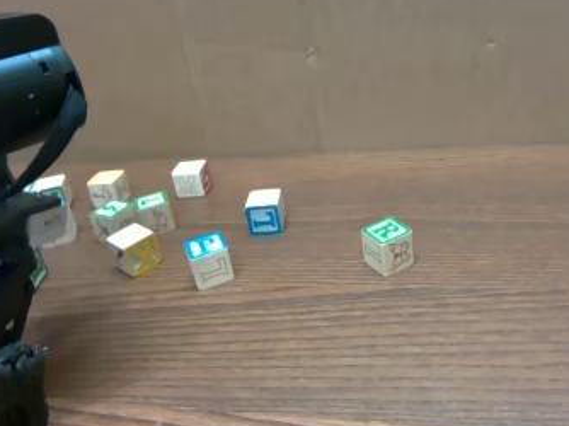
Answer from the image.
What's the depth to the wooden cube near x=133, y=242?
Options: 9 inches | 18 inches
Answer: 18 inches
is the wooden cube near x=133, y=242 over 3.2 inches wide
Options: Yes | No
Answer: No
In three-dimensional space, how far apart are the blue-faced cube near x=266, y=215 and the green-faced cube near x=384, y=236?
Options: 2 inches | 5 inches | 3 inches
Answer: 5 inches
